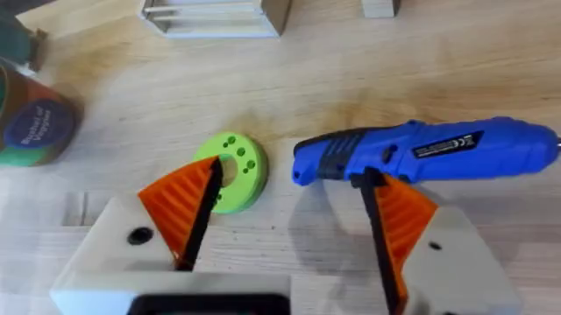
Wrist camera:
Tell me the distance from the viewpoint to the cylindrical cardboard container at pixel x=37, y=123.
Roughly 42.6 centimetres.

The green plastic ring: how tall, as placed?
Roughly 2.0 centimetres.

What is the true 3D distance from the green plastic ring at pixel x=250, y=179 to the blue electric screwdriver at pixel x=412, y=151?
Roughly 15.7 centimetres.

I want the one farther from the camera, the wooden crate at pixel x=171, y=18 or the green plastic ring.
The wooden crate.

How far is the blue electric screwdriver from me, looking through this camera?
Roughly 25.4 centimetres.

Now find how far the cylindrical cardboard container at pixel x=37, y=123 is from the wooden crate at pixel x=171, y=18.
Roughly 22.7 centimetres.

